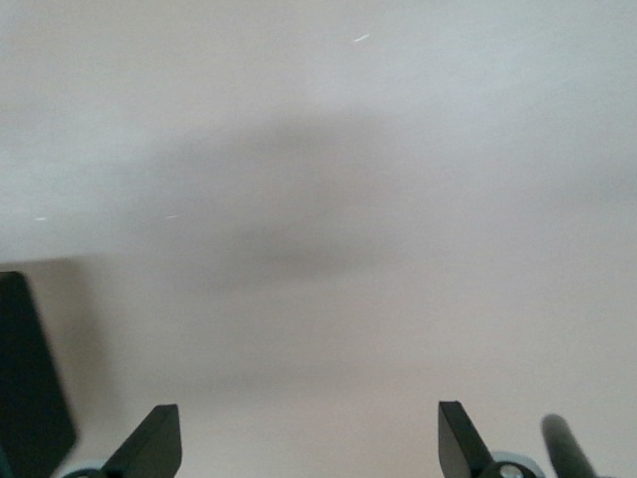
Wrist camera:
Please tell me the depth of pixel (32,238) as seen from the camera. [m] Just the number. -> 0.468
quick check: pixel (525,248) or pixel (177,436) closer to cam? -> pixel (177,436)
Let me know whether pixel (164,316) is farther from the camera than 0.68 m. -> no
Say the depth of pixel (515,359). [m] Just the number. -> 0.437
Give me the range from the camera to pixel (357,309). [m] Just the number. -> 0.444
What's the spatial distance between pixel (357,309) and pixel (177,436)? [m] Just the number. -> 0.309
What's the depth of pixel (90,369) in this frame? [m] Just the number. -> 0.505
